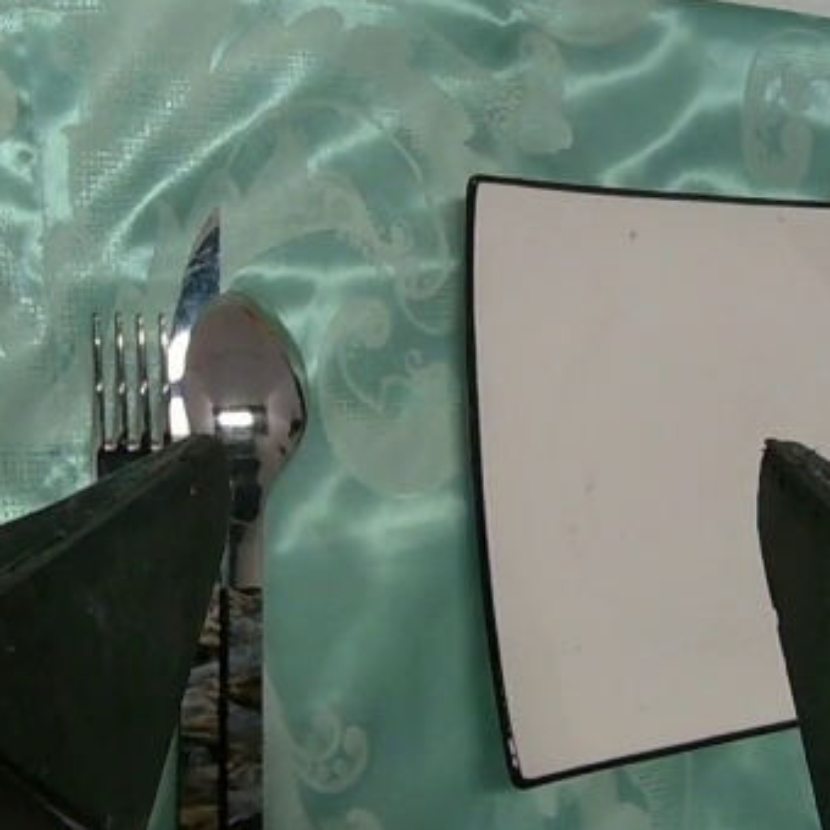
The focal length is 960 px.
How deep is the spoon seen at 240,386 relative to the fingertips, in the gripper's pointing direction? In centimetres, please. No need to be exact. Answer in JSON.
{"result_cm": 11}
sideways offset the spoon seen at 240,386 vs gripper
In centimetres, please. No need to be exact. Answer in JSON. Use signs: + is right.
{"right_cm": -9}
